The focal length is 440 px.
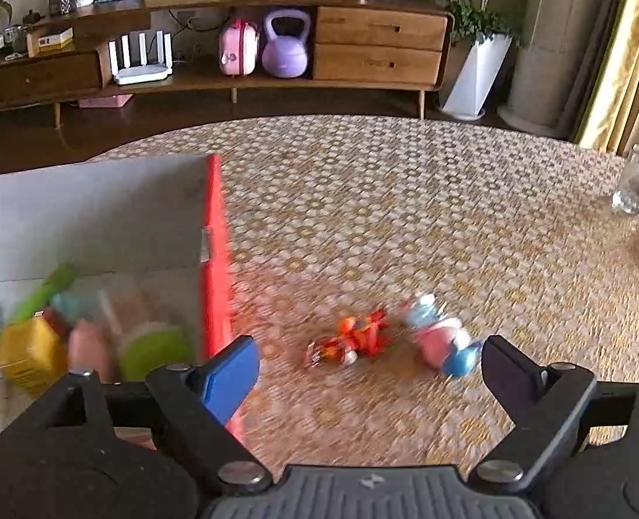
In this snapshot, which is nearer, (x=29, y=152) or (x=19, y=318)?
(x=19, y=318)

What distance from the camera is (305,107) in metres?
1.785

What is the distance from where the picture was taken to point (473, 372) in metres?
0.305

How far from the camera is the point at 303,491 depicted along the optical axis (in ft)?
0.195

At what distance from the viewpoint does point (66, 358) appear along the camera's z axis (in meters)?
0.239

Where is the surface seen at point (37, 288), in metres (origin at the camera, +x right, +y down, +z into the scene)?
(-0.257, 0.029, 0.340)

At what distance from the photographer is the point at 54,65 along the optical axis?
1.405 meters

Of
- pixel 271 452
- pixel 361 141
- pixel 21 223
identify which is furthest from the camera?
pixel 361 141

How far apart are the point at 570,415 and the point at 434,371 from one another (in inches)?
9.48

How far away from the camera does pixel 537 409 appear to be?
78 mm

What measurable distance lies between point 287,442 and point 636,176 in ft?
1.663

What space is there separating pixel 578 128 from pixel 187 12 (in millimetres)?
1762

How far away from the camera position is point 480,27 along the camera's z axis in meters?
1.476

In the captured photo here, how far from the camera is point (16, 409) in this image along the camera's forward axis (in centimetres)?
25.2

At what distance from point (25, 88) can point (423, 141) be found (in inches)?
67.85

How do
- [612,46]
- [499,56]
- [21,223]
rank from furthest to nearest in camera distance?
[499,56] → [612,46] → [21,223]

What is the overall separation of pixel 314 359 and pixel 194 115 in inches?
64.33

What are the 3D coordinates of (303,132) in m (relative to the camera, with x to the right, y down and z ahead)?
(-0.023, -0.167, 0.570)

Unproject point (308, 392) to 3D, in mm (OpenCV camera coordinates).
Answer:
(-9, 90, 293)

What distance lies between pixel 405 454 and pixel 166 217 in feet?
0.802

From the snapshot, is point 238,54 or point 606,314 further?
point 238,54

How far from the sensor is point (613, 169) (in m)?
0.567

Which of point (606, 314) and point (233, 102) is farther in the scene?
point (233, 102)
